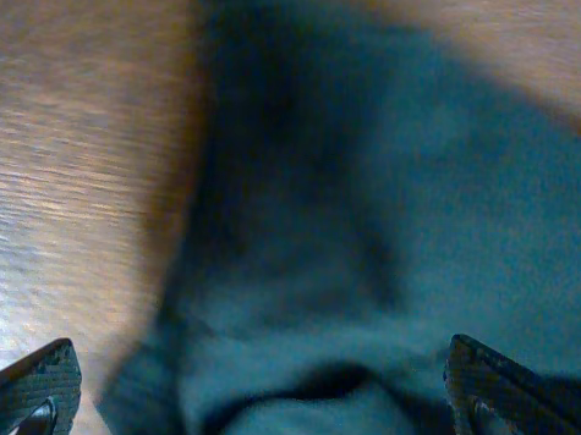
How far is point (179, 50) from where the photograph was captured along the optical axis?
9.5 centimetres

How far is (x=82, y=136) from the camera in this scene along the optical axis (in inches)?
3.76

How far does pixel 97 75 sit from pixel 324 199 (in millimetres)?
68

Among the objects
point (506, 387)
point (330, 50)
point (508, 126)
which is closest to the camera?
point (506, 387)

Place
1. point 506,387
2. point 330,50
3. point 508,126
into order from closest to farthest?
point 506,387 < point 330,50 < point 508,126

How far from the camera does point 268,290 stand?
0.397 ft

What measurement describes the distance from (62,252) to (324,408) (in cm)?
10.3

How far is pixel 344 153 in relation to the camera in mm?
114

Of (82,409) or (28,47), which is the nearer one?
(28,47)

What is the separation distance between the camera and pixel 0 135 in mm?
90

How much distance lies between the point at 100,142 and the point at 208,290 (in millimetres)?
51

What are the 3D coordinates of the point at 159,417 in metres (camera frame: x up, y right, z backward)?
(-0.067, -0.044, -0.130)

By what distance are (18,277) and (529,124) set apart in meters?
0.157

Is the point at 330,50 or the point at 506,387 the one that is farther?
the point at 330,50

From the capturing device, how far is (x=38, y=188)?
0.097 m

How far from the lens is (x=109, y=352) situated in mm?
118

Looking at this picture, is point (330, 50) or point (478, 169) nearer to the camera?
point (330, 50)

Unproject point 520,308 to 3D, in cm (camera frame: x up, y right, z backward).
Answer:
(-3.3, 8.3, -14.9)

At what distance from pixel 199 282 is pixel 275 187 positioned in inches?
1.41

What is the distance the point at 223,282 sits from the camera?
11.7cm

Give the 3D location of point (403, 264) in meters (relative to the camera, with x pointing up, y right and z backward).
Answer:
(-0.015, 0.036, -0.130)

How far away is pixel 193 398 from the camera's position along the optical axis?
0.129 metres

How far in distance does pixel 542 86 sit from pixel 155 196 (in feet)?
0.393
